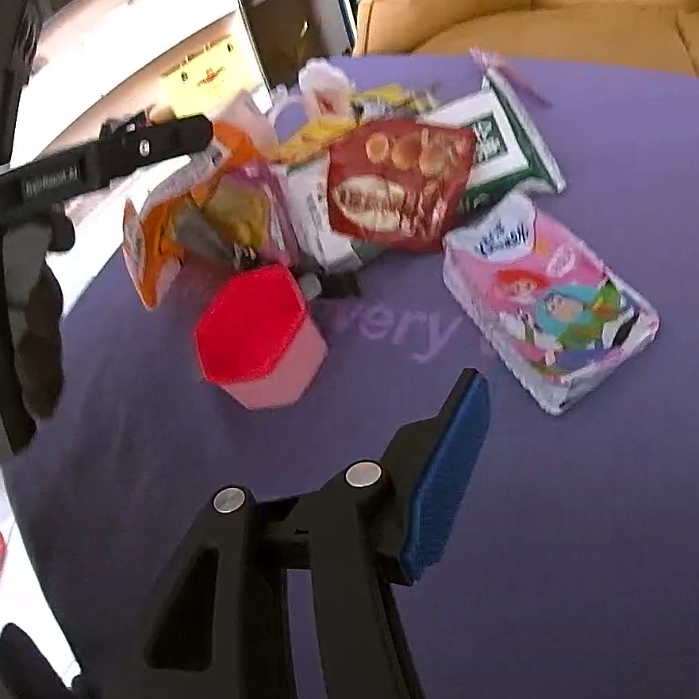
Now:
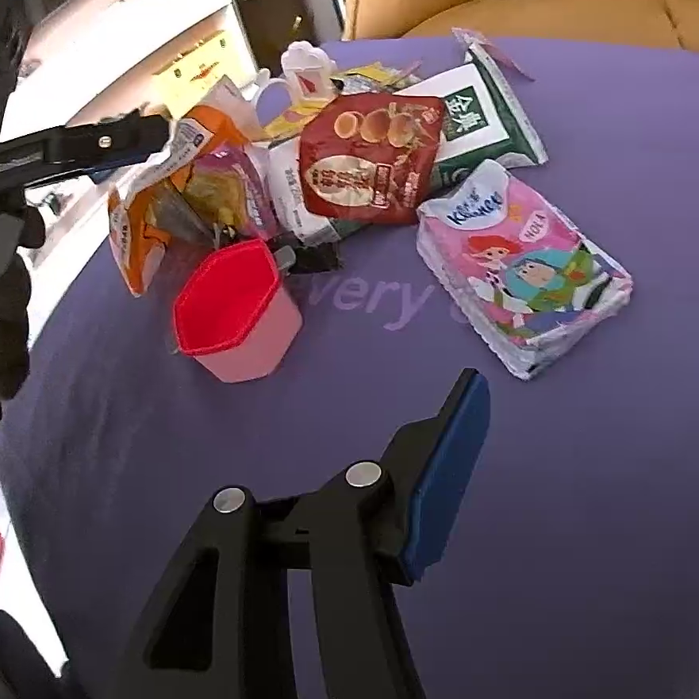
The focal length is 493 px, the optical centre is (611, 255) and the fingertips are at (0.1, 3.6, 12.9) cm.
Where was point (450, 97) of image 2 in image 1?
[471, 124]
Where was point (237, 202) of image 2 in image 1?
[260, 222]
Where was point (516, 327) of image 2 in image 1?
[549, 364]
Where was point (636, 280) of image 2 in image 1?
[662, 317]
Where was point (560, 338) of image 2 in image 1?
[591, 375]
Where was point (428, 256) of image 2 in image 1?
[456, 288]
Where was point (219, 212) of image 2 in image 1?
[237, 230]
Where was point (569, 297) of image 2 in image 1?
[597, 333]
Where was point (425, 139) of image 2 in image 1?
[455, 169]
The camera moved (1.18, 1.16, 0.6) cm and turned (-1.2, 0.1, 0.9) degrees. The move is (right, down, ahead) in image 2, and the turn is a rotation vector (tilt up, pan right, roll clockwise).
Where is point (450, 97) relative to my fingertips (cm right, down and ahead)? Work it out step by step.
Match in image 1: (471, 124)
Lens distortion: too large to triangulate
Estimated depth ≈ 25.5 cm
Right of the camera ≈ -9.1 cm
Down from the camera ≈ -8.8 cm
Offset = (right, down, depth) - fingertips = (-9.1, -8.8, 25.5) - (0.1, 3.6, 12.9) = (-9.2, -12.4, 12.6) cm
Is that point where the fingertips would close? no
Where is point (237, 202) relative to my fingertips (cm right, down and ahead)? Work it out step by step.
Match in image 1: (260, 222)
Lens distortion: too large to triangulate
Estimated depth ≈ 19.7 cm
Right of the camera ≈ -19.2 cm
Down from the camera ≈ -2.7 cm
Offset = (right, down, depth) - fingertips = (-19.2, -2.7, 19.7) - (0.1, 3.6, 12.9) = (-19.3, -6.3, 6.8) cm
Is that point where the fingertips would close? no
